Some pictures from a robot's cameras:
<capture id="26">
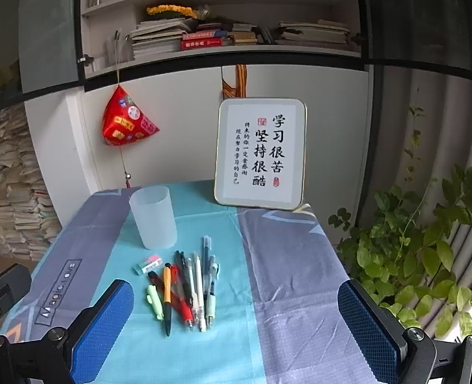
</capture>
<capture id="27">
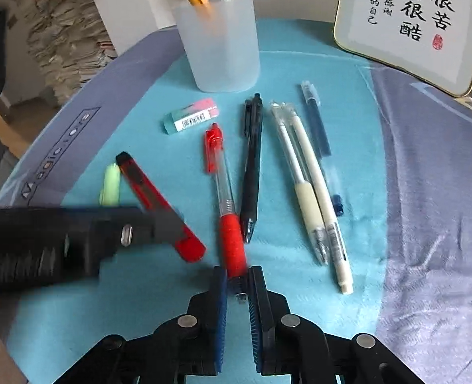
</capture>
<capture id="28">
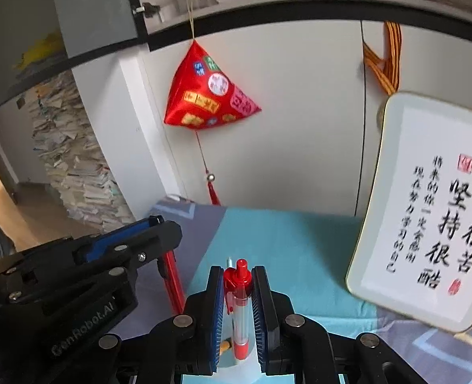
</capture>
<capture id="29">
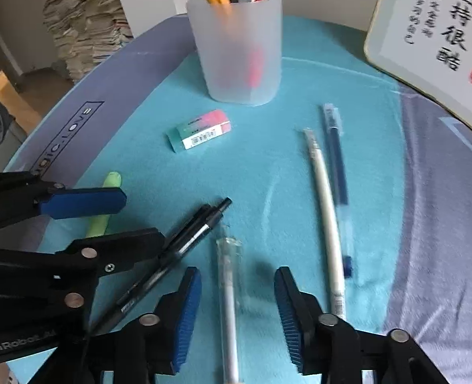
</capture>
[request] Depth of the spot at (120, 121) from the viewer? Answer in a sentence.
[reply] The spot at (120, 121) sits about 0.220 metres away.
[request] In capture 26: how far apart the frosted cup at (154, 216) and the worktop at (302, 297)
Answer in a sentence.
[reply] The distance is about 0.261 metres.
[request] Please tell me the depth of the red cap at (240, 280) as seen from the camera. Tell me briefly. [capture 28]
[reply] Roughly 0.108 metres from the viewpoint.
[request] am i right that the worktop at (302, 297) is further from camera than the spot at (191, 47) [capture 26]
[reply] no
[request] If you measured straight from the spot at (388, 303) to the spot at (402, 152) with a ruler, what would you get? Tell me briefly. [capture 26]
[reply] 0.487 metres or so.
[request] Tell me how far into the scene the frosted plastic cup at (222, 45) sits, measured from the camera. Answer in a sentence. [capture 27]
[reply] I'd estimate 0.186 metres.
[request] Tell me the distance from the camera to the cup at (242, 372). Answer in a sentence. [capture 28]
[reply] That's 0.172 metres.
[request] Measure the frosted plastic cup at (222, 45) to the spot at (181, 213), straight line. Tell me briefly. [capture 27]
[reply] Around 0.146 metres.
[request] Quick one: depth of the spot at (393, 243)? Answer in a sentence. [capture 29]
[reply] It's about 0.127 metres away.
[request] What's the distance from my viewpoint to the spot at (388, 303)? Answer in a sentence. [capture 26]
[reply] I'd say 0.509 metres.
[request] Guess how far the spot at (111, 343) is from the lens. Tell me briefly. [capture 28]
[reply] 0.060 metres from the camera.
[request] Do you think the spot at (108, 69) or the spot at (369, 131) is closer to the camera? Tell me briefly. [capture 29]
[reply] Should be the spot at (369, 131).
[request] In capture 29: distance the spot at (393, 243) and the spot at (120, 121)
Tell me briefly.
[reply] Approximately 0.254 metres.
